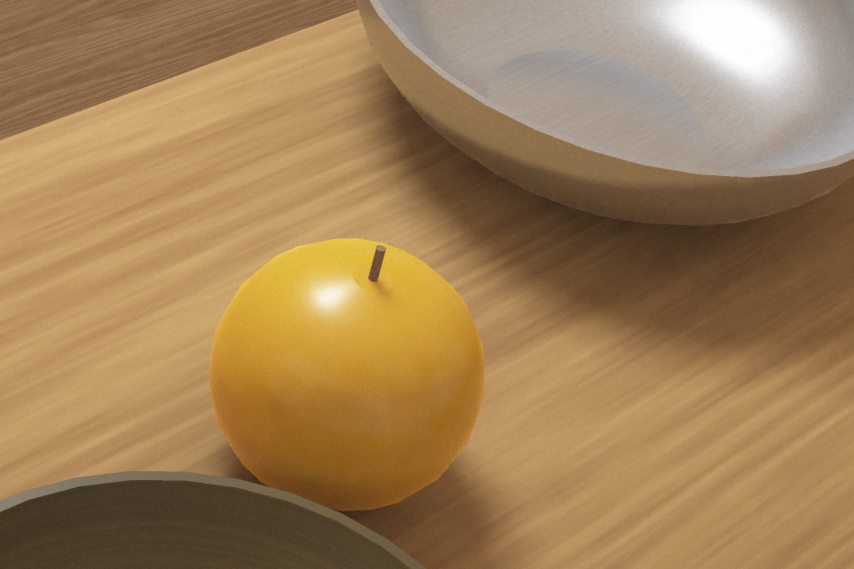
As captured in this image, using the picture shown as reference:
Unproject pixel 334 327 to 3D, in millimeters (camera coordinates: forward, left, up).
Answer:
(504, 23, -11)

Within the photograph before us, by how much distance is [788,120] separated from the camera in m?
0.718

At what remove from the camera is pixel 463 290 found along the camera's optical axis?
24.69 inches

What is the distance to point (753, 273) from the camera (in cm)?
66.7

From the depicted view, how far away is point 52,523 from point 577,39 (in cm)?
33.2

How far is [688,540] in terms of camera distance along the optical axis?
565 mm

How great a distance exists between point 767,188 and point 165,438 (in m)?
0.201

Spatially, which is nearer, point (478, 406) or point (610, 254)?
point (478, 406)

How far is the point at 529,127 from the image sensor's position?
1.988ft

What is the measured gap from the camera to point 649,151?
2.298 ft

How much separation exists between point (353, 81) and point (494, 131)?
0.100 metres

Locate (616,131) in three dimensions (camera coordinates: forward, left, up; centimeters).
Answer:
(70.6, -6.6, 5.3)

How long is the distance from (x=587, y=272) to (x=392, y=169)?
0.241ft

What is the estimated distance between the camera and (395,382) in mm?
503

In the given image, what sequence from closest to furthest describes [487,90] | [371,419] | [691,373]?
[371,419] < [691,373] < [487,90]

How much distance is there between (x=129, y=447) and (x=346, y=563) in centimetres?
8.1

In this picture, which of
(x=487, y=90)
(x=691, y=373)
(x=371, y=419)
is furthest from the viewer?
(x=487, y=90)

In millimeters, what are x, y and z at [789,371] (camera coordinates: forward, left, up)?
(632, -113, -27)

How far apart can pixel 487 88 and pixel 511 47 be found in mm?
30

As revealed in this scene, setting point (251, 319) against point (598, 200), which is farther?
point (598, 200)

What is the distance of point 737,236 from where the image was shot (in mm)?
681

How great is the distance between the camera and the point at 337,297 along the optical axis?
0.509 meters
